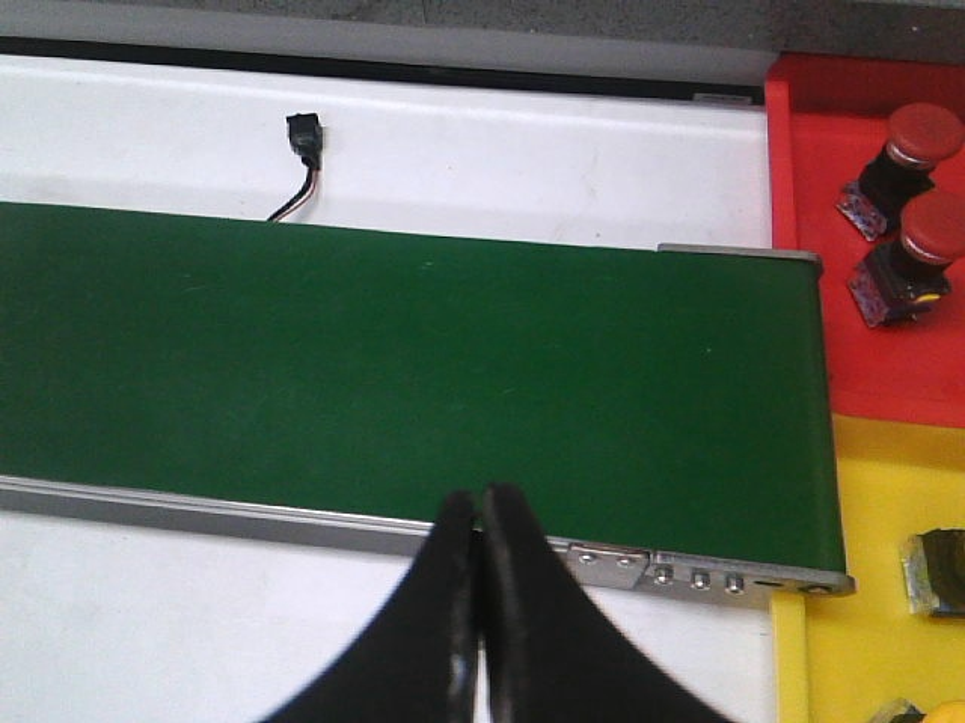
Of the red button at <926, 131> and the green conveyor belt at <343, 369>, the one closer to the gripper's fingertips is the green conveyor belt.
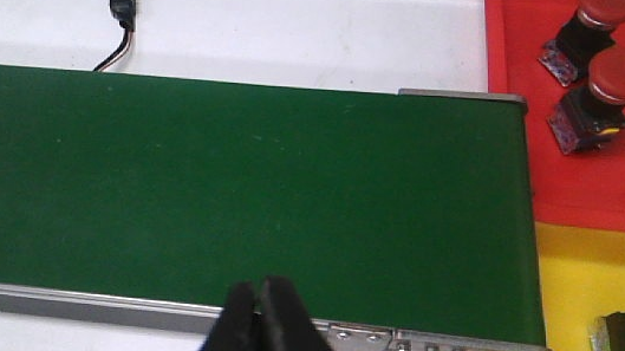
Of the green conveyor belt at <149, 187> and the red tray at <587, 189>, the one closer to the gripper's fingertips is the green conveyor belt.
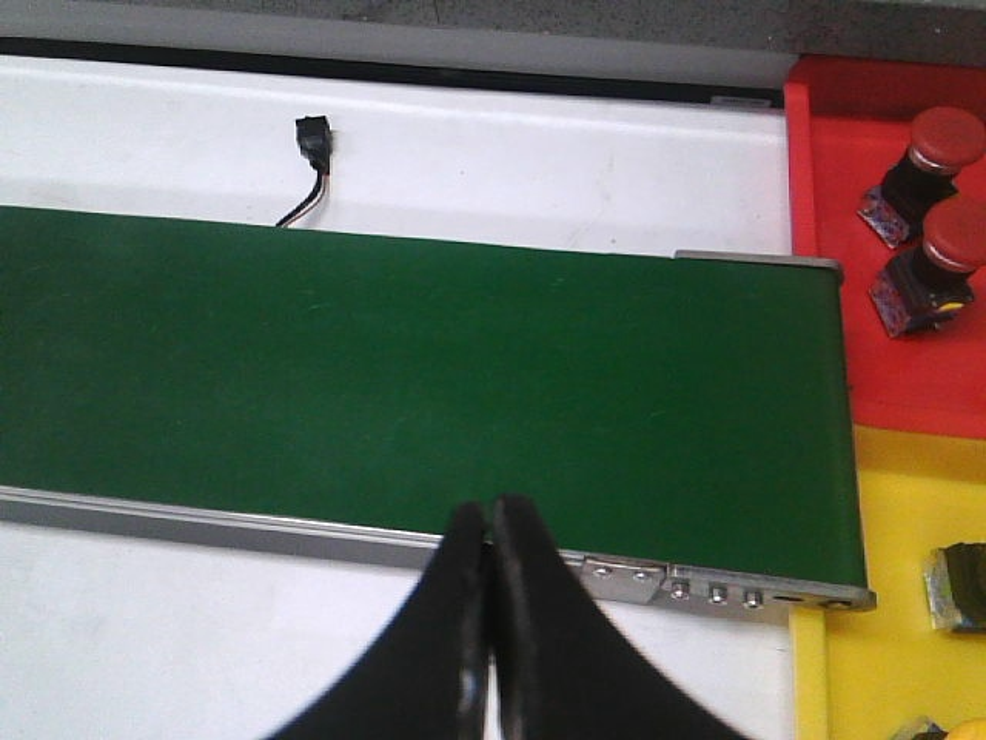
Of the red button at <946, 134> and the yellow tray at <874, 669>, the one closer to the gripper's fingertips is the yellow tray.
